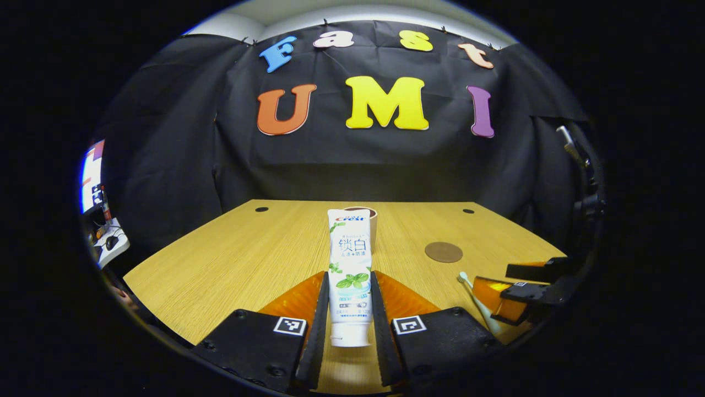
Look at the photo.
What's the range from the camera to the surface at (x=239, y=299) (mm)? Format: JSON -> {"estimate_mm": 193}
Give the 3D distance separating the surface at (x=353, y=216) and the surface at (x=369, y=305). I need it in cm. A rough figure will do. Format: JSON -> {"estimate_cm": 8}
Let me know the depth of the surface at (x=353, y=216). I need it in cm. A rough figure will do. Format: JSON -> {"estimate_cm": 15}
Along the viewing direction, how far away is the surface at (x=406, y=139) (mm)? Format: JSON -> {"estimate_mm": 637}
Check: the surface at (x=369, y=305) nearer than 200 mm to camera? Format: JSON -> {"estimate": true}
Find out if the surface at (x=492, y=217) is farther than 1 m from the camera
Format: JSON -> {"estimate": false}
